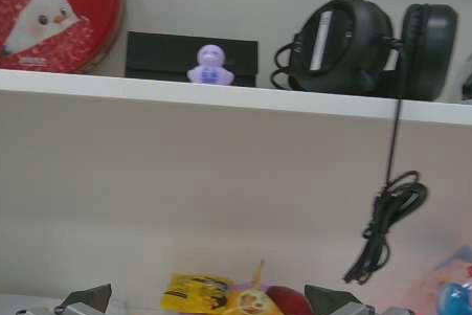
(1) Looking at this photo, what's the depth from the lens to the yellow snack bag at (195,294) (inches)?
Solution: 22.2
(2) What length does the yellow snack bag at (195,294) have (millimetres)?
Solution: 84
